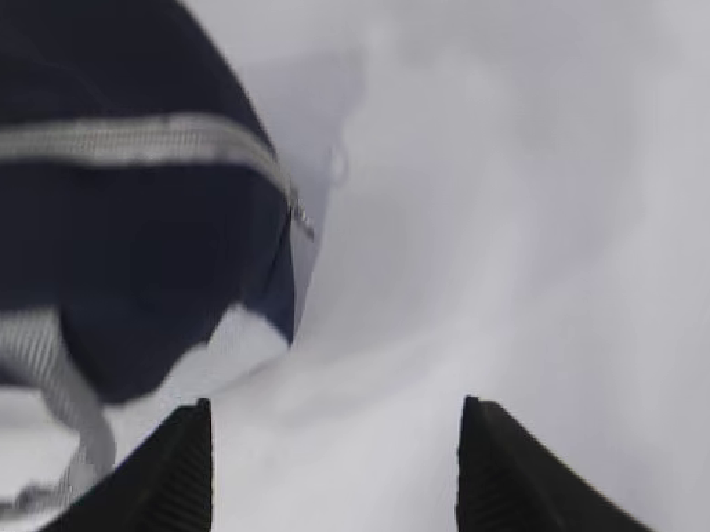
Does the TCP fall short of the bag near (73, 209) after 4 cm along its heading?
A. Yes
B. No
A

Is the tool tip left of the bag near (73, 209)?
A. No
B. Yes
A

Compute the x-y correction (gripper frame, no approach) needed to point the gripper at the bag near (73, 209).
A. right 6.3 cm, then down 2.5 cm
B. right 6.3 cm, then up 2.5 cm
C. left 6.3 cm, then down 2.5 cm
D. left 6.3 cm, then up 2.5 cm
D

